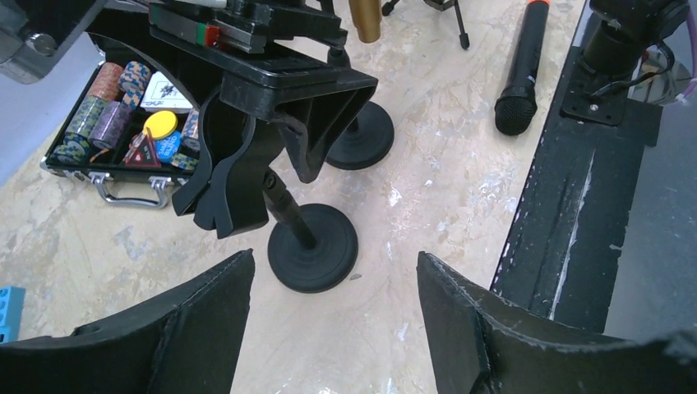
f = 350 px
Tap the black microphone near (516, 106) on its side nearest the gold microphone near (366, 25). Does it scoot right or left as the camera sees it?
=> right
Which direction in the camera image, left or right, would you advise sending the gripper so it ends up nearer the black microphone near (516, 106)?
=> right
